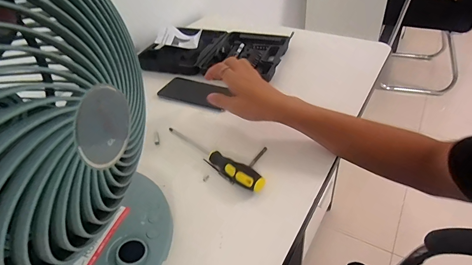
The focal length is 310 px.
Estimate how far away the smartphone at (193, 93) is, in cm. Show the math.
Edge pixels: (168, 82), (228, 95)
Real span parallel to the image plane ≈ 12.6 cm
Span in the image = √((228 - 168)² + (95 - 82)²) = 61 px
Depth = focal length · real span / span in the image = 310 · 12.6 / 61 = 64.0 cm
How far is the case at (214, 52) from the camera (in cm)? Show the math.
Edge pixels: (138, 54), (280, 62)
Real span parallel to the image plane ≈ 35.3 cm
Span in the image = √((280 - 138)² + (62 - 54)²) = 142 px
Depth = focal length · real span / span in the image = 310 · 35.3 / 142 = 77.1 cm
